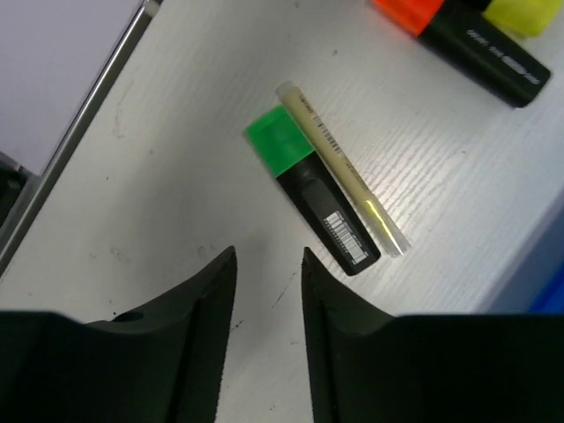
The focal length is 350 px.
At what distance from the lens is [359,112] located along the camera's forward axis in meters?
0.202

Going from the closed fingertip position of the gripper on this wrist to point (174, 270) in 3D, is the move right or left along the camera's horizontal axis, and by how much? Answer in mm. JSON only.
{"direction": "left", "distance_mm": 61}

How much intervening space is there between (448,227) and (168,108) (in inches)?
7.20

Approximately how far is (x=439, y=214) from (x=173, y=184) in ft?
0.531

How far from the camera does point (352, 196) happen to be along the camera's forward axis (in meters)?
0.200

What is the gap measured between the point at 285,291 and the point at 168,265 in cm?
7.5

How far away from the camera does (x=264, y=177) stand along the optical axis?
8.20 inches

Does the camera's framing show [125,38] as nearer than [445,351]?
No

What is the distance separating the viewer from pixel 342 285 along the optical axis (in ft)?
0.333

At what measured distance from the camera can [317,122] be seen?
0.639ft

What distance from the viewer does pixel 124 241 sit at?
21.7 cm

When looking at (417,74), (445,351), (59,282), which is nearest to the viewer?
(445,351)

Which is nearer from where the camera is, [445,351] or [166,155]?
[445,351]

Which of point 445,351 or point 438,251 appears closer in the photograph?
point 445,351

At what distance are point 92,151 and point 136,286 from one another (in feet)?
0.293

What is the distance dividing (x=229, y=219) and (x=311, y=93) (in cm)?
9.0

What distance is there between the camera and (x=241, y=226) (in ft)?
0.696

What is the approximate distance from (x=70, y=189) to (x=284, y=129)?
140 millimetres

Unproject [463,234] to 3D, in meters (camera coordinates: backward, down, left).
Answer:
(-0.205, 0.011, -0.109)

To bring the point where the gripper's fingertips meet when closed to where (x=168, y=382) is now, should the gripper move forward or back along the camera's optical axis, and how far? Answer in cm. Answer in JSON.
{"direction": "back", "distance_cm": 8.9}

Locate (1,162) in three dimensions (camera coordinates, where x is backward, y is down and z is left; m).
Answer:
(-0.215, -0.034, 0.177)

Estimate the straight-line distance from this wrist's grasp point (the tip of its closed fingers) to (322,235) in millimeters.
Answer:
59

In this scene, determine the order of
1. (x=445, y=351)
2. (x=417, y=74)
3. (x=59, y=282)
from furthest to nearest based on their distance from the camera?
1. (x=59, y=282)
2. (x=417, y=74)
3. (x=445, y=351)

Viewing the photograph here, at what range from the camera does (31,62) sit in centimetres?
20.4

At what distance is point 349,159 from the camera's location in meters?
0.201

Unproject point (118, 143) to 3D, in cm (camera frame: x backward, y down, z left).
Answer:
(-21.1, -4.5, 10.1)

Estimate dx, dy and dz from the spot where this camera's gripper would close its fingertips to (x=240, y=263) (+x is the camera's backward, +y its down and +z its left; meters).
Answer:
(-0.065, 0.012, 0.020)
